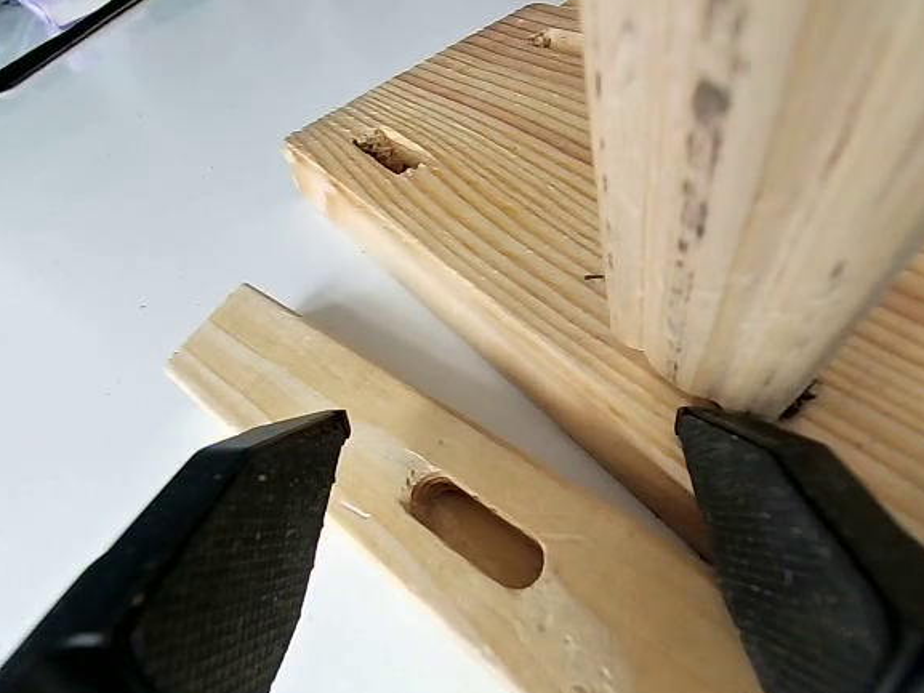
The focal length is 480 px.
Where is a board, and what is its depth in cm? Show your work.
Location: (604, 621)
Endpoints: (426, 602), (545, 470)
Size in pixels = sqrt((545 - 426)^2 + (602 - 470)^2) = 178 px
Real size: about 3.6 cm
Distance = focal length * real size / size in pixels = 480 * 3.6 / 178 = 9.7 cm
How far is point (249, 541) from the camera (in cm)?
6.6
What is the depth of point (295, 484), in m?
0.079
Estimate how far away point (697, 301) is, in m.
0.078
